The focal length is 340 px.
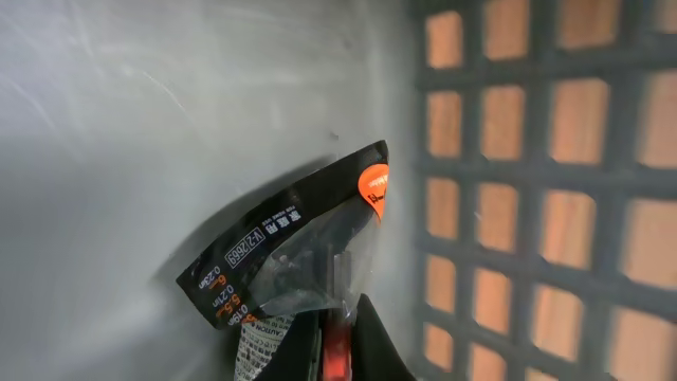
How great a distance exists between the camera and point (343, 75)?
136 millimetres

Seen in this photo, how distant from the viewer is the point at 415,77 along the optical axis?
160mm

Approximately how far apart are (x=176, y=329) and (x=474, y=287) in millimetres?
120

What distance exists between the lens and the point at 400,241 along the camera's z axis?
170 mm

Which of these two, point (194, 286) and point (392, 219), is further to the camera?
point (392, 219)

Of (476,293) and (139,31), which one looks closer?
(139,31)

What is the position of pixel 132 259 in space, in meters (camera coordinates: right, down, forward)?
(-0.060, 0.020, 0.099)

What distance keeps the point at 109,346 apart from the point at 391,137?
5.09 inches

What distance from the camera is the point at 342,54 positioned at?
0.13 m

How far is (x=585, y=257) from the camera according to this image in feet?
0.40

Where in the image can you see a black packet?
(302, 248)

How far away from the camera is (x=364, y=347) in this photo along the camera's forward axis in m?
0.07

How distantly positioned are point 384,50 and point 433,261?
0.10m

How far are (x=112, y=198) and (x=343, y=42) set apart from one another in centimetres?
9.6

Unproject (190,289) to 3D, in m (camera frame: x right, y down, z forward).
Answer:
(-0.043, 0.029, 0.100)

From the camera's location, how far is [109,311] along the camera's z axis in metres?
0.10

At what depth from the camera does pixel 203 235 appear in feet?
0.36

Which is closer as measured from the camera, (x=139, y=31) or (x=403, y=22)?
(x=139, y=31)
